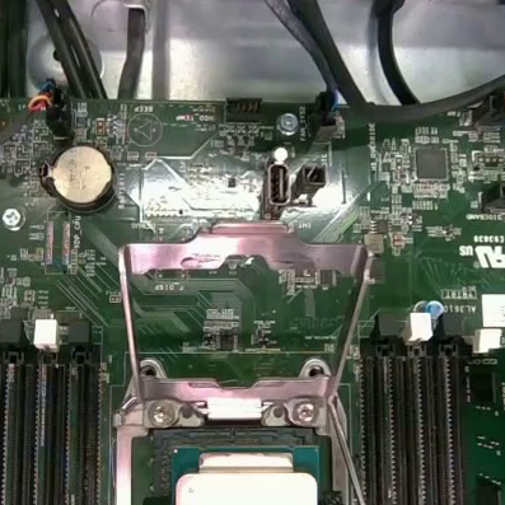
1. Am I right that the coin battery @ (82, 173) is wider than 0.4 in?
(A) No (B) Yes
(B)
2. Please tell me the depth of the green memory stick @ (486, 459) as seen from the camera.
(A) 6.0 in (B) 9.5 in
(A)
3. How far away from the viewer does the coin battery @ (82, 173) sit?
(A) 2.6 in (B) 10.5 in (C) 6.6 in (D) 4.2 in
(C)
